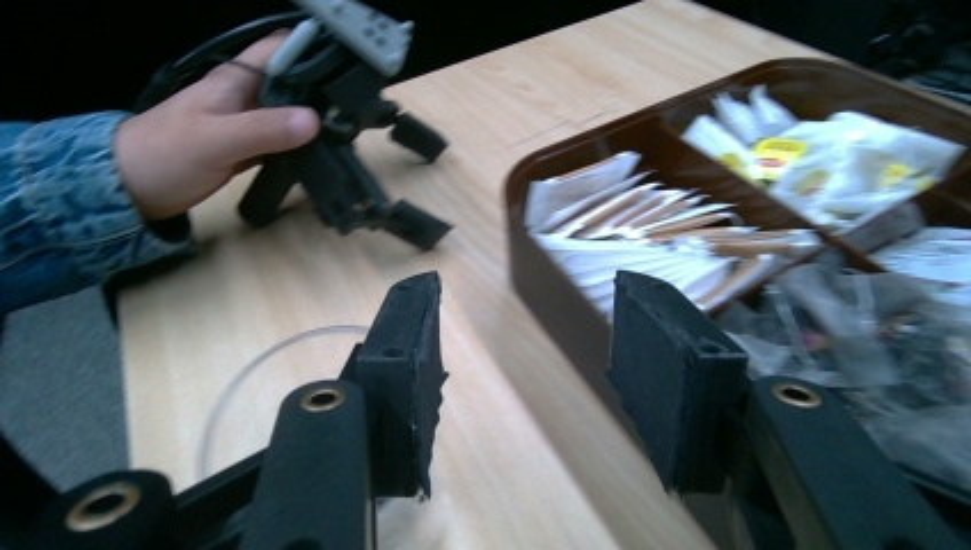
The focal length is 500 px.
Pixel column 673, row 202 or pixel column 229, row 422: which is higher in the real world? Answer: Pixel column 673, row 202 is higher.
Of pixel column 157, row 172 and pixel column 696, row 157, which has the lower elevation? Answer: Pixel column 696, row 157 is lower.
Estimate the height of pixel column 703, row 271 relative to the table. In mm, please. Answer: Its height is 54 mm.
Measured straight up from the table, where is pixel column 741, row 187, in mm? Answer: It's 48 mm up.
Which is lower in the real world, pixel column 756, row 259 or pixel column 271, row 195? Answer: It's pixel column 271, row 195.
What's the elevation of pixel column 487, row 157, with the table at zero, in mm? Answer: Its height is 0 mm.
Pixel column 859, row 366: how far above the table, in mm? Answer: It's 50 mm up.
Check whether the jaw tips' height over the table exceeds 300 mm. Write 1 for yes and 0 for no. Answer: 0
